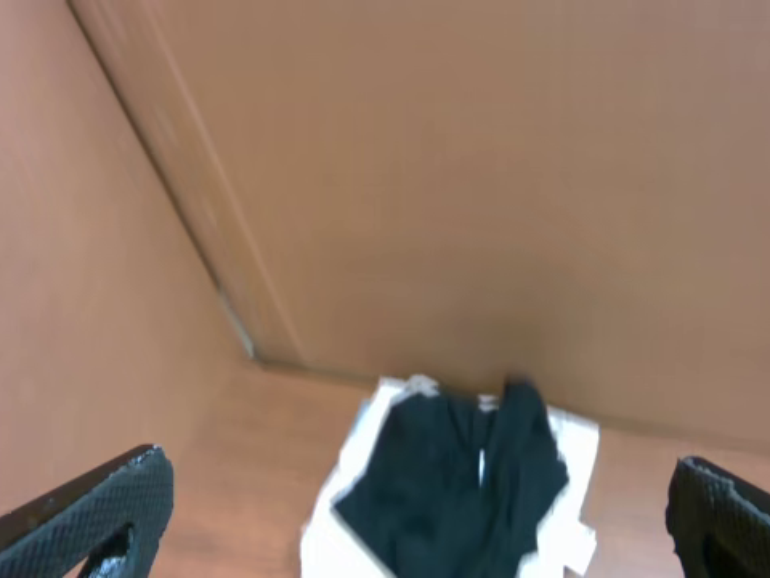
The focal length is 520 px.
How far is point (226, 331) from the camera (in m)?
0.79
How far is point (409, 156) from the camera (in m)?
0.46
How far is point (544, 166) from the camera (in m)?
0.43
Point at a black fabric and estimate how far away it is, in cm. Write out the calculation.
Pixel: (445, 524)
Opposite edges: (335, 504), (565, 471)
Size in pixels = √((565 − 335)² + (504 − 471)²) = 232 px
True size ≈ 24.0 cm
Depth = focal length × true size / size in pixels = 520 × 24.0 / 232 = 53.8 cm
